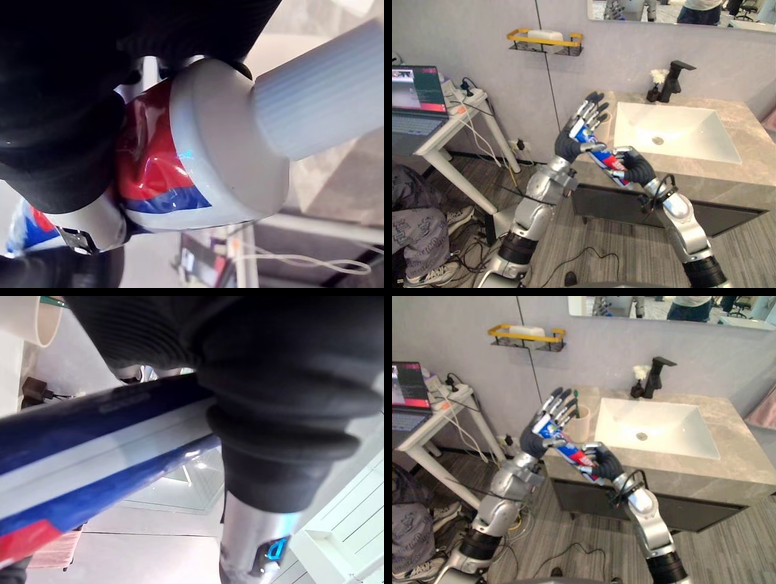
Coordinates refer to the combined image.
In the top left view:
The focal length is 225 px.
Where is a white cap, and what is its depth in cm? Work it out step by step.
Position in the image: (327, 83)
Edges: (310, 51), (353, 137)
Apparent size = √((353 - 310)² + (137 - 51)²) = 96 px
Real size ≈ 2.7 cm
Distance from the camera = focal length × real size / apparent size = 225 × 2.7 / 96 = 6.3 cm
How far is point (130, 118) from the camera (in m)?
0.078
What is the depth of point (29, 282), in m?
0.159
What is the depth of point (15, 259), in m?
0.165
